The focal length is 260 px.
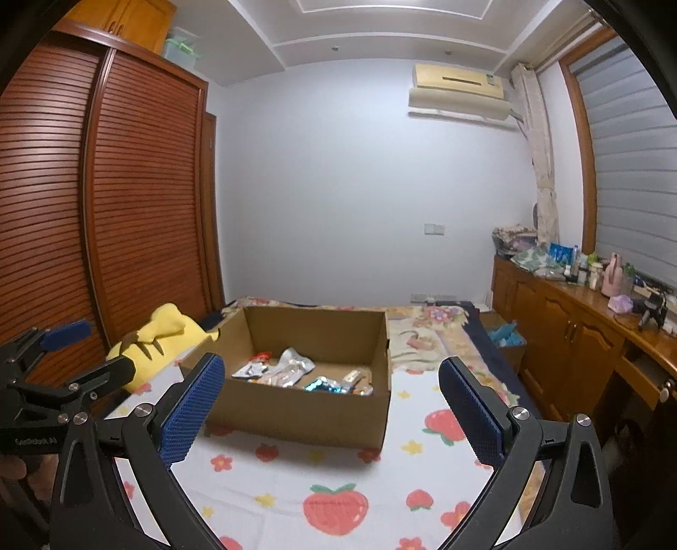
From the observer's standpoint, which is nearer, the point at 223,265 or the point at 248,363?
the point at 248,363

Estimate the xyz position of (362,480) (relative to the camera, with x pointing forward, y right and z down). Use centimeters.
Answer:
(26.6, 4.1, 26.3)

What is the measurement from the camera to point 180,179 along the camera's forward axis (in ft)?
3.500

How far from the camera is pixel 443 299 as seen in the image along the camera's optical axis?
214.7 cm

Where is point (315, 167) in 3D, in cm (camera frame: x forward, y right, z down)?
(202.7, -13.8, -93.4)

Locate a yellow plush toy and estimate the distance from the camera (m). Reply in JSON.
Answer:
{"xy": [165, 339], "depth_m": 0.722}

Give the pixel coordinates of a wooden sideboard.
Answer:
(593, 343)

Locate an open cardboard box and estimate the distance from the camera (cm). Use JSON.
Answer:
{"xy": [296, 417], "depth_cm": 31.1}

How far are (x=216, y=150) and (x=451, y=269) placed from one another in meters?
2.426

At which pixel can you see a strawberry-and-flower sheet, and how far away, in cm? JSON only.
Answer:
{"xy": [339, 487], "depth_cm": 25.8}

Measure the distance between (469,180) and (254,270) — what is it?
2078 mm

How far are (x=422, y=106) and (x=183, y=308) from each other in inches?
86.26

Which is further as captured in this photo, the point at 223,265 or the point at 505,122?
the point at 223,265

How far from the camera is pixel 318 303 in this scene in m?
2.355

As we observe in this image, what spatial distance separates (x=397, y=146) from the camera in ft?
6.128

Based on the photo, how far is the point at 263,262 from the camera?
7.678ft

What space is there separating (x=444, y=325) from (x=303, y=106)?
2.032m

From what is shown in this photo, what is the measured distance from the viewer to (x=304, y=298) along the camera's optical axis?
2371mm

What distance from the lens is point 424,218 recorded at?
200.1 cm

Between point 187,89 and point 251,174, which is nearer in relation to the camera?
point 187,89

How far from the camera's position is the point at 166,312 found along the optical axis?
758 millimetres
